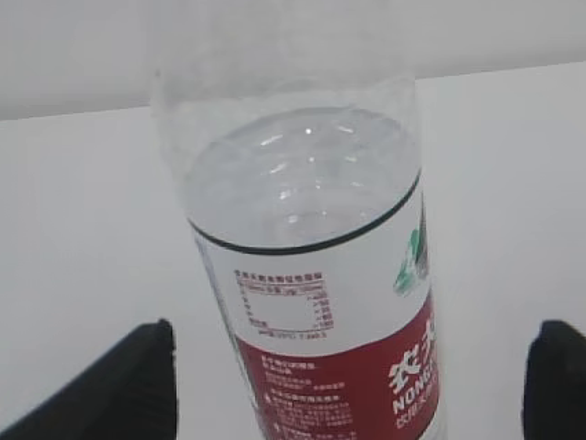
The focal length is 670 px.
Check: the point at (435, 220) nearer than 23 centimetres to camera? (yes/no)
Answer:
No
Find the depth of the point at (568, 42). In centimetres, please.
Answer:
45.1 centimetres
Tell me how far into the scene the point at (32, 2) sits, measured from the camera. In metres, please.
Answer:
0.470 metres
